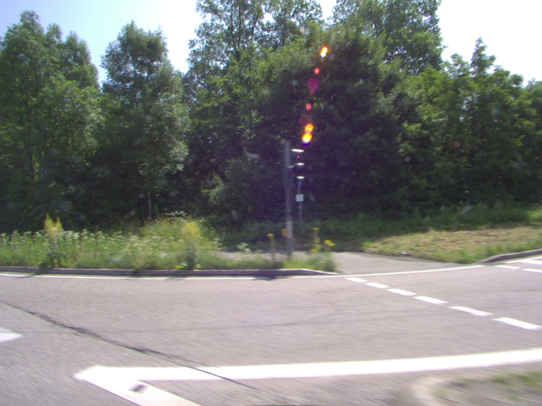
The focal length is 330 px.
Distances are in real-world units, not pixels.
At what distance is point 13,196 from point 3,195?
2445 millimetres

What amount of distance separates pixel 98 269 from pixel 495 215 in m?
18.0

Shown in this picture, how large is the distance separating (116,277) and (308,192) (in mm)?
11147

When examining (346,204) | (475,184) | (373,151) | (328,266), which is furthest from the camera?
(475,184)

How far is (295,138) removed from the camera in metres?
18.7

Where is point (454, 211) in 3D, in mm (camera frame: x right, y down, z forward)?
(9975, 462, 17727)

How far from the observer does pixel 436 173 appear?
1788cm

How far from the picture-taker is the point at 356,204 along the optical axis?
17.4 m

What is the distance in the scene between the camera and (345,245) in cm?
1312

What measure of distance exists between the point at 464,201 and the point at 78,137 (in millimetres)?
24799

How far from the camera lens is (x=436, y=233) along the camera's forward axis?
14982 mm

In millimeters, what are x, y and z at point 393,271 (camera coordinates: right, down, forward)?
(3142, 1696, 8380)

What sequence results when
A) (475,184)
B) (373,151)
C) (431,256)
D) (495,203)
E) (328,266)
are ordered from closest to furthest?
(328,266), (431,256), (373,151), (495,203), (475,184)

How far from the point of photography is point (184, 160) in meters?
18.4

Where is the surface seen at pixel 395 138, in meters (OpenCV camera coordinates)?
(6.23, -3.07, 16.40)

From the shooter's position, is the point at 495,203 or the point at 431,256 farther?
the point at 495,203

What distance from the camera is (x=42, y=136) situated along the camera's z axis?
1701 cm

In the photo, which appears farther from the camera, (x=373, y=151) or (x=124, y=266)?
(x=373, y=151)

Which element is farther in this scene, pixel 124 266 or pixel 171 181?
pixel 171 181

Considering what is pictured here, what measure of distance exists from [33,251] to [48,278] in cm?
181

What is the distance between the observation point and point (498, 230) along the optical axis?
15.6 metres

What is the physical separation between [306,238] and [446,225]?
288 inches

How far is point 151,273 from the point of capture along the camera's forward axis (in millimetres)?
8289
